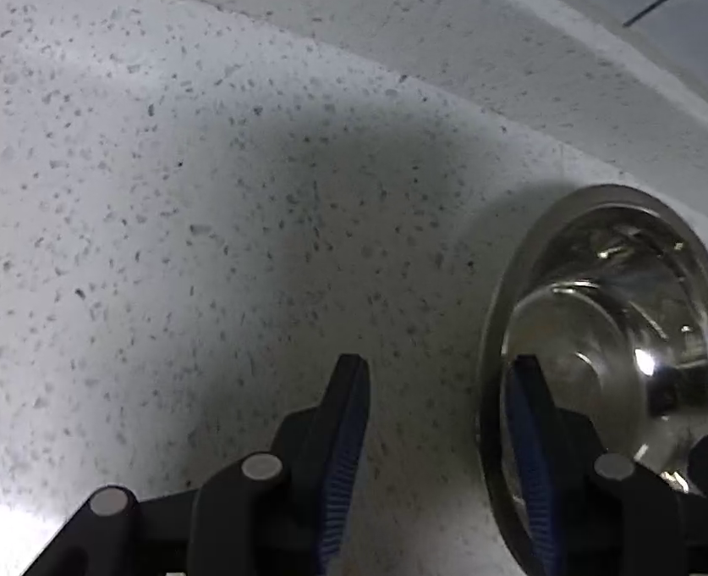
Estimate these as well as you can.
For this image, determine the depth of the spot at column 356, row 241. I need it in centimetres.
It's 13.7cm away.
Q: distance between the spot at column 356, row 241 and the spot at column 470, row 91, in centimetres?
Straight line: 6.0cm.
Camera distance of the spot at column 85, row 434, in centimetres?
Maybe 10.5cm.
